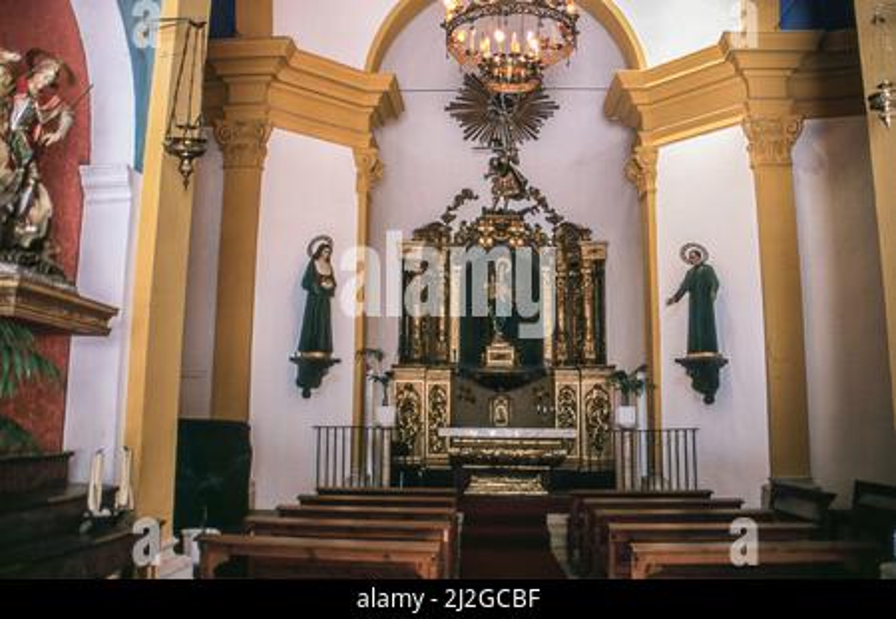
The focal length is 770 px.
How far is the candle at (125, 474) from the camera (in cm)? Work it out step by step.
Opposite edges: (124, 445), (124, 510)
Real size ≈ 34.7 cm
Apparent size = 510 - 445 = 65 px
Depth = focal length * real size / apparent size = 770 * 34.7 / 65 = 411.1 cm
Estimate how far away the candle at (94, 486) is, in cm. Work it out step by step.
Opposite edges: (97, 449), (93, 516)
Real size ≈ 33.7 cm
Apparent size = sqrt((97 - 93)^2 + (516 - 449)^2) = 67 px
Depth = focal length * real size / apparent size = 770 * 33.7 / 67 = 387.3 cm
